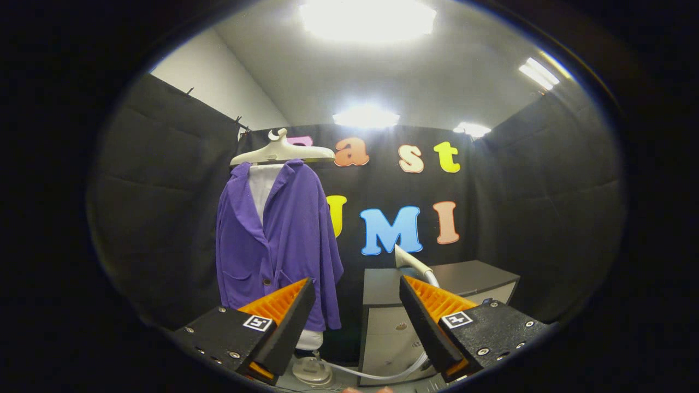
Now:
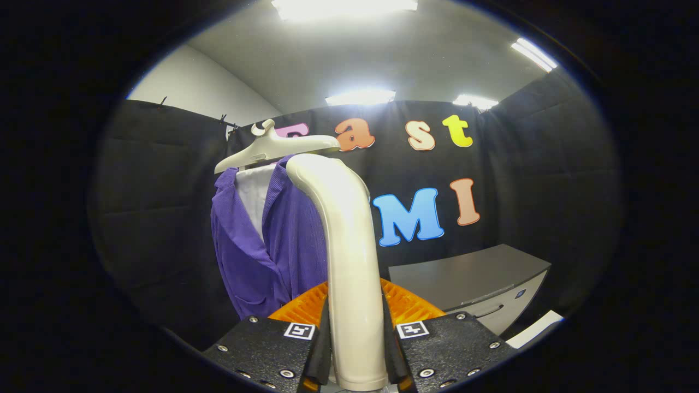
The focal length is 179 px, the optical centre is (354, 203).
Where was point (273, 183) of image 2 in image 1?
[280, 177]
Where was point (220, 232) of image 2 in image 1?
[227, 211]
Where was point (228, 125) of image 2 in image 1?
[241, 127]
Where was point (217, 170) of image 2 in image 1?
[233, 162]
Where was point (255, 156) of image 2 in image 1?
[268, 156]
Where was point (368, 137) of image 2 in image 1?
[363, 156]
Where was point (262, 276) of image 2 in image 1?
[253, 252]
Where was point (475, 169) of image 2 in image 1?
[459, 193]
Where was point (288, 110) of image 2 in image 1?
[297, 122]
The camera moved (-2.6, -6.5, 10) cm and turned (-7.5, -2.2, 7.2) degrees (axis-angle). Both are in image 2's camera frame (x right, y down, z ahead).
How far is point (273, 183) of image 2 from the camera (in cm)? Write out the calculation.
Match in image 1: (280, 177)
Lens distortion: small
With the camera's turn undone = (280, 177) rotated by (7.5, 2.2, -7.2) degrees = (282, 162)
Parallax in y = 162 − 183 = -21 px
Pixels from centre = 162 − 203 = -41 px
Depth = (focal length × move down − pixels from centre × move ahead) / parallax = (179 × (-6.5) − (-41) × 10) / (-21) = (-1163.5 − (-410)) / (-21) = -753.5 / (-21) = 35.9 cm
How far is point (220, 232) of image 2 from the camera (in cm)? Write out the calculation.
Match in image 1: (227, 211)
Lens distortion: too large to triangulate
Depth ≈ 35.4 cm
